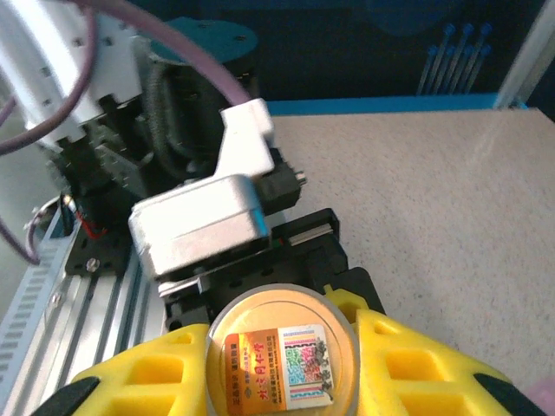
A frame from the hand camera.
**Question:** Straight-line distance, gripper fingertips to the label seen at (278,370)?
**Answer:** 21 millimeters.

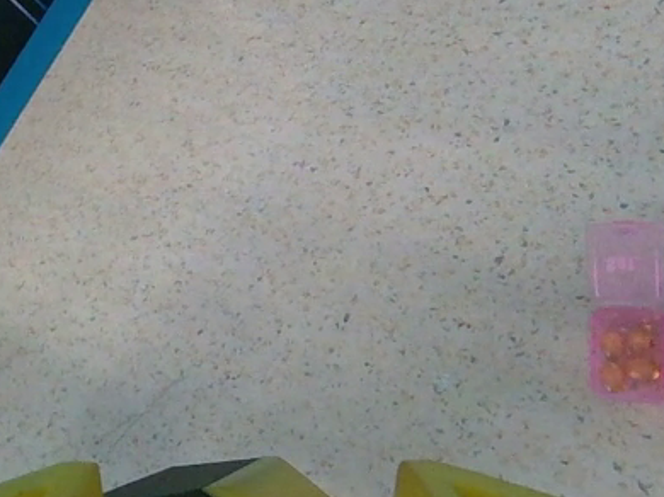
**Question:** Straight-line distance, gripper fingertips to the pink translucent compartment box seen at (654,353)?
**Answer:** 245 millimeters.

